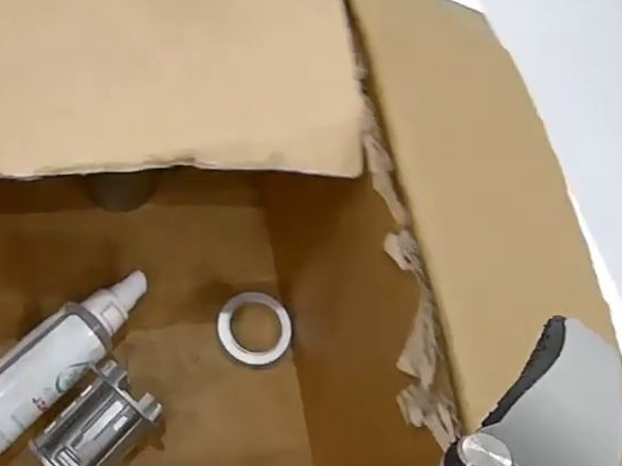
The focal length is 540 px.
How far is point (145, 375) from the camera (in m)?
0.335
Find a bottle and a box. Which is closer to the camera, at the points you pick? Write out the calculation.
Bottle: at (50, 368), depth ≈ 29.7 cm
Box: at (91, 60), depth ≈ 22.4 cm
Depths: 22.4 < 29.7
Closer to the camera: box
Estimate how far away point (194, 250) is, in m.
0.365
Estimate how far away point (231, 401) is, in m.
0.342
